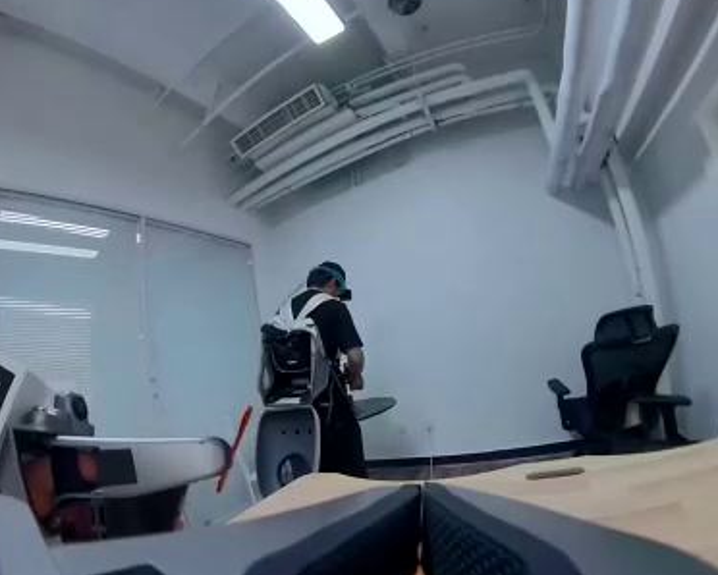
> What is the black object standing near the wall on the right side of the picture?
It is a black office chair with armrests and a headrest.
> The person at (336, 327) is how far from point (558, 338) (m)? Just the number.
1.51
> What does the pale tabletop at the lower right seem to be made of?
It seems to be made of light-coloured wood.
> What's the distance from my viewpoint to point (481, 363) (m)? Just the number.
1.93
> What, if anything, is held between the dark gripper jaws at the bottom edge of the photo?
The gripper doesn't appear to be holding anything.
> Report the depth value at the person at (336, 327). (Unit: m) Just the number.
1.38
